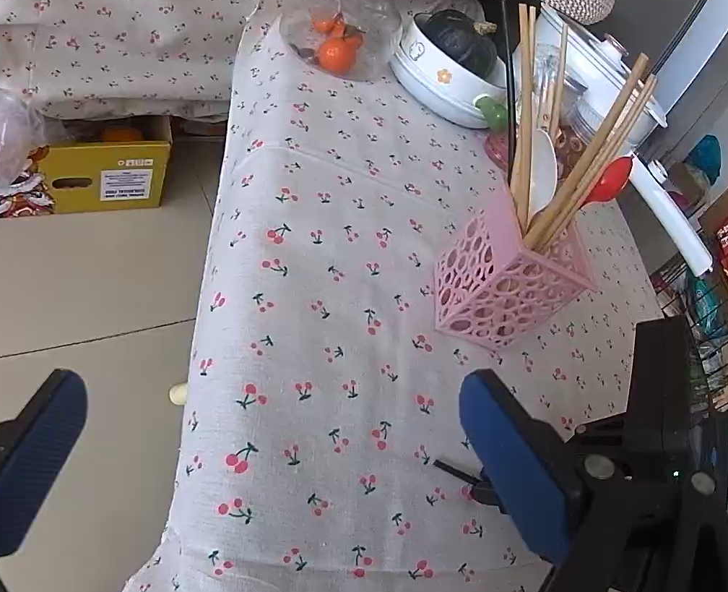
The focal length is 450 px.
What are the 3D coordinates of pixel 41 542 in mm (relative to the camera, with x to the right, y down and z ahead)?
(-340, 299, 349)

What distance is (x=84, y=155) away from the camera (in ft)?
1.50

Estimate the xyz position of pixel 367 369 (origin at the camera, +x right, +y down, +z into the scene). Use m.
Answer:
(0.003, 0.045, 0.275)

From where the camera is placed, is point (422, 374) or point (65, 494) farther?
point (65, 494)

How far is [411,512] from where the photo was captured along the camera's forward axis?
23.8 cm

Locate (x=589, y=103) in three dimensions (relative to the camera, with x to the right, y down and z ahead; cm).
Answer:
(28.7, -21.8, 45.6)

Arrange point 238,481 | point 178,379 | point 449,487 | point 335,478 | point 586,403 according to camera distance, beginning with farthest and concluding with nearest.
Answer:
point 178,379 → point 586,403 → point 449,487 → point 335,478 → point 238,481

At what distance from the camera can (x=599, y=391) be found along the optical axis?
384 mm

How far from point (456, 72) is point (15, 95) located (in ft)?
1.60

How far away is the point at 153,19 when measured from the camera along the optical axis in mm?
408

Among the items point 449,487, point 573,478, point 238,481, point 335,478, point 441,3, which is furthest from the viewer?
point 441,3

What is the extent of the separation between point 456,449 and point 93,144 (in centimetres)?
52.0

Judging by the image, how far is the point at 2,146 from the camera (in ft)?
1.05

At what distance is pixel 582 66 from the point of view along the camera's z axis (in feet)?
1.43

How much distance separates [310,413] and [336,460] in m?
0.03

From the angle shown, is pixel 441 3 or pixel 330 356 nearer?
pixel 330 356

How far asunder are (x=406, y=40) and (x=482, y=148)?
6.11 inches

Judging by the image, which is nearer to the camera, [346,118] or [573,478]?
[573,478]

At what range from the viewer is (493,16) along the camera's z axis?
2.334ft

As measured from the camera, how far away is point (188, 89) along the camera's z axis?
0.50m

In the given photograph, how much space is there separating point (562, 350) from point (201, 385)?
0.31 meters

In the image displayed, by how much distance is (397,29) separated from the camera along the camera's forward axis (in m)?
0.46

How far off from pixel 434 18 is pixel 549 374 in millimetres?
404
